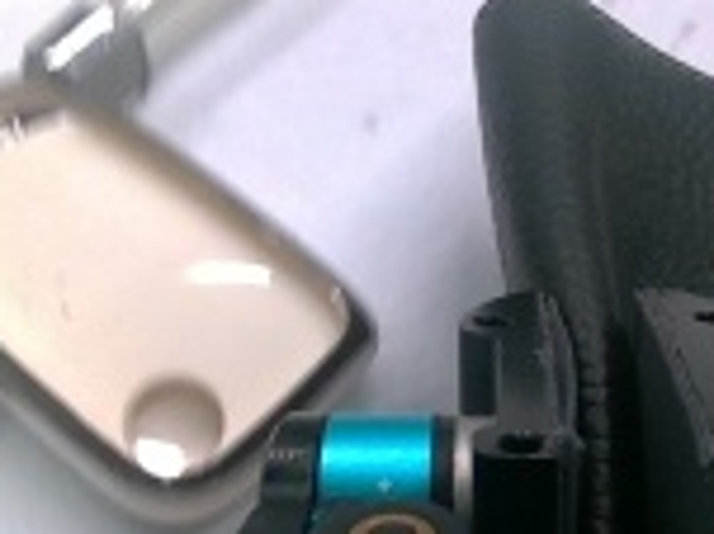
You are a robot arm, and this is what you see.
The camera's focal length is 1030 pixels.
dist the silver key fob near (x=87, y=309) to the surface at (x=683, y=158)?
roughly 8.4 centimeters

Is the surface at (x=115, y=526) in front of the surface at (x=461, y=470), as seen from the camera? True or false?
false

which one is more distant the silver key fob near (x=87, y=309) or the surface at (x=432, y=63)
the surface at (x=432, y=63)

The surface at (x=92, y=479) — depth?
roughly 13.3 centimeters

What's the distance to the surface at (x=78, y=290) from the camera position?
roughly 14.1 centimeters

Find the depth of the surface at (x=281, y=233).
roughly 14.7 centimeters

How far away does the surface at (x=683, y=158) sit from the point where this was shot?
roughly 14.5 centimeters

